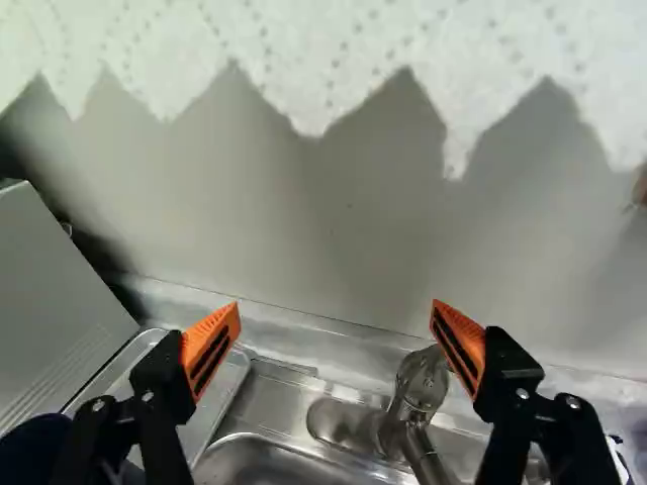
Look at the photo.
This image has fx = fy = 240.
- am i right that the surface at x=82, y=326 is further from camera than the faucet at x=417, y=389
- yep
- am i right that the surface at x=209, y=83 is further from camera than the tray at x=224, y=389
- nope
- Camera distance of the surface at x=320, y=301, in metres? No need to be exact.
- About 0.37 m.
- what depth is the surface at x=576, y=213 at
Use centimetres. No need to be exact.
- It's roughly 21 cm from the lens.
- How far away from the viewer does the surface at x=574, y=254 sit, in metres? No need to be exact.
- Close to 0.23 m.
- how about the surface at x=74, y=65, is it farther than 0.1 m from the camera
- yep
